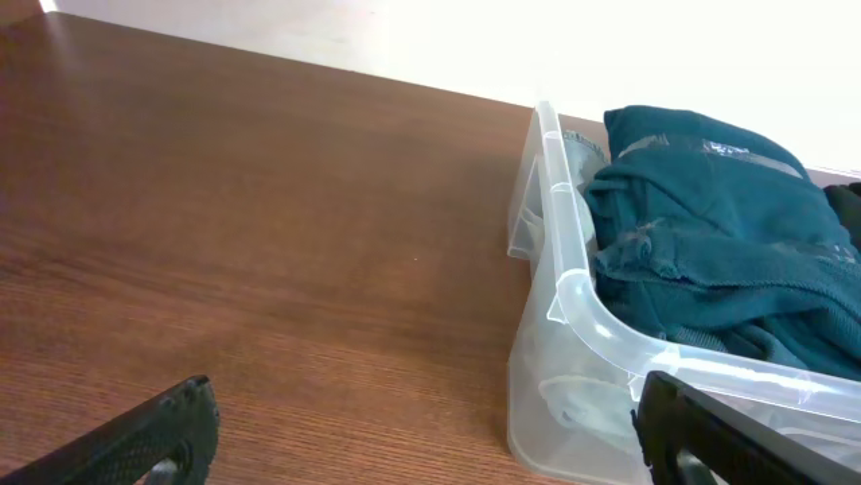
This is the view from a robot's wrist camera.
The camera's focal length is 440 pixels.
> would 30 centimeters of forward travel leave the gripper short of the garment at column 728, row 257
no
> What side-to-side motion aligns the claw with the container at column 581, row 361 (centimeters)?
right by 5.3 centimeters
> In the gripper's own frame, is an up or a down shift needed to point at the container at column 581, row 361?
down
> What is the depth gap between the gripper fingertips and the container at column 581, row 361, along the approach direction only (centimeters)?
4.9 centimeters
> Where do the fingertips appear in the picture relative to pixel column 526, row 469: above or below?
above
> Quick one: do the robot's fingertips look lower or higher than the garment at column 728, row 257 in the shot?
lower
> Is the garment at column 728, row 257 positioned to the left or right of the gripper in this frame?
right
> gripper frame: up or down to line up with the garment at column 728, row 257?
down
